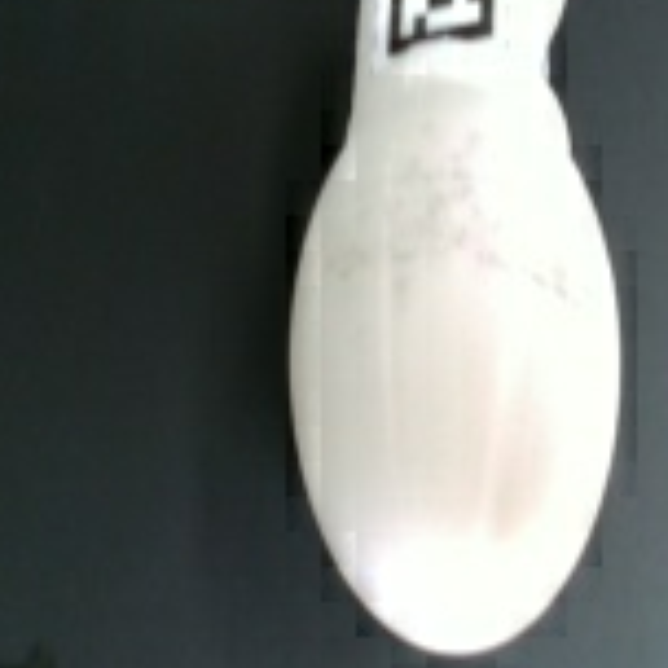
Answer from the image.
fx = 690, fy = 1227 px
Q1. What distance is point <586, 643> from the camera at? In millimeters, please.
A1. ~156mm

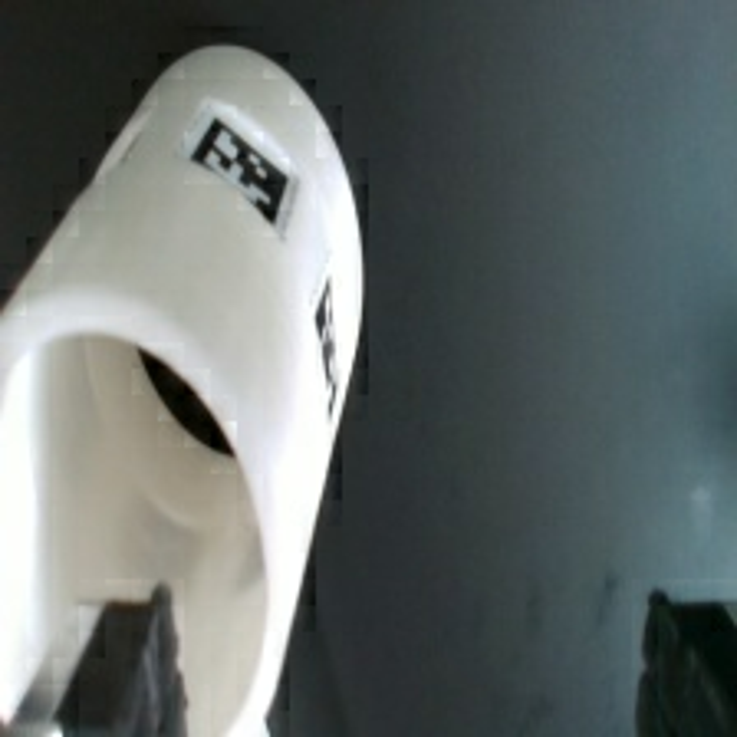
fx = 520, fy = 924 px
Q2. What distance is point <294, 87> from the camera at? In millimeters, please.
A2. ~169mm

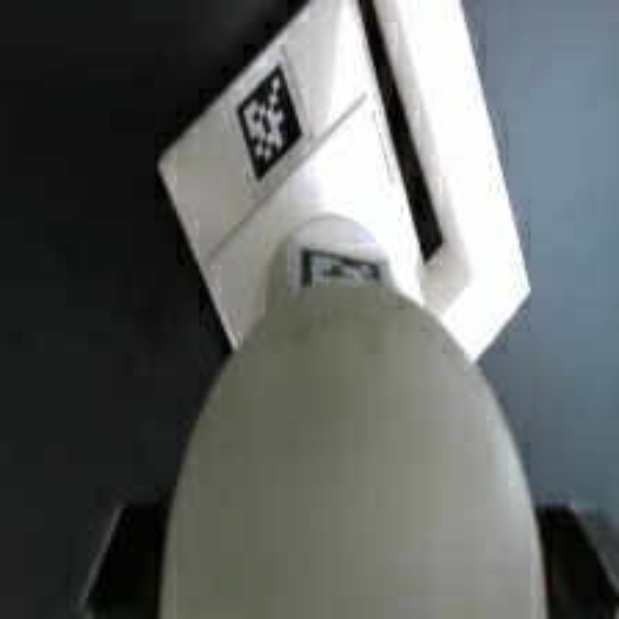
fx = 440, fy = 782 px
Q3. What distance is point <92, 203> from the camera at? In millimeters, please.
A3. ~179mm

